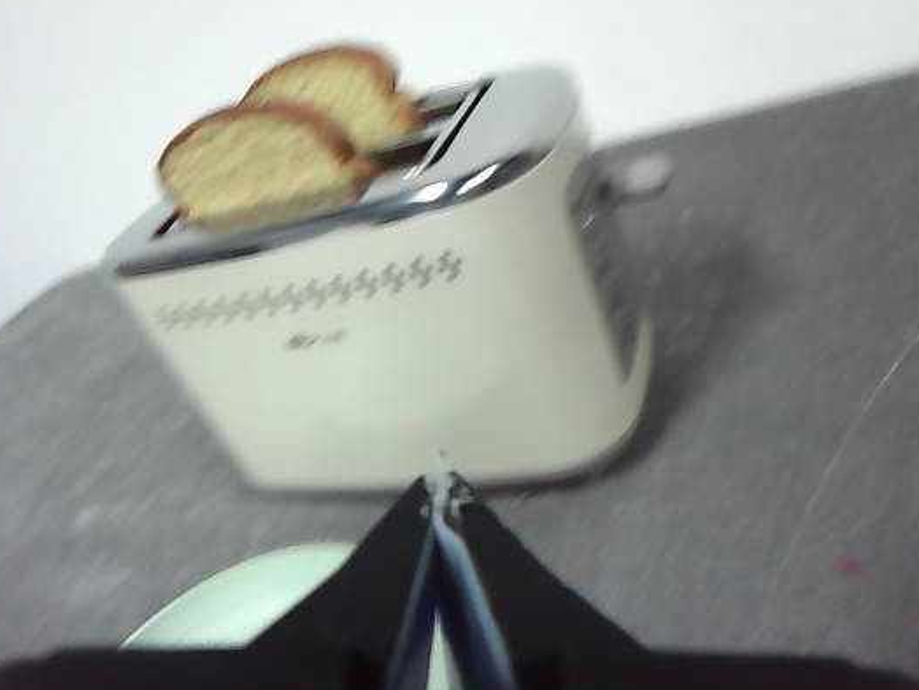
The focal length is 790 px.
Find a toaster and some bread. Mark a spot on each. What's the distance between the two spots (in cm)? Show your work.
Toaster: pixel (455, 311), depth: about 34.2 cm
Bread: pixel (346, 83), depth: about 40.4 cm
Gap across the image: about 13.1 cm
Depth gap = 40.4 - 34.2 = 6.2 cm
Total distance = sqrt(gap across the image^2 + depth gap^2) = sqrt(13.1^2 + 6.2^2) = 14.5 cm
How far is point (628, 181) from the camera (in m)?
0.384
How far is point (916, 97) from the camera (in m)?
0.617
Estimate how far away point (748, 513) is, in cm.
35.5
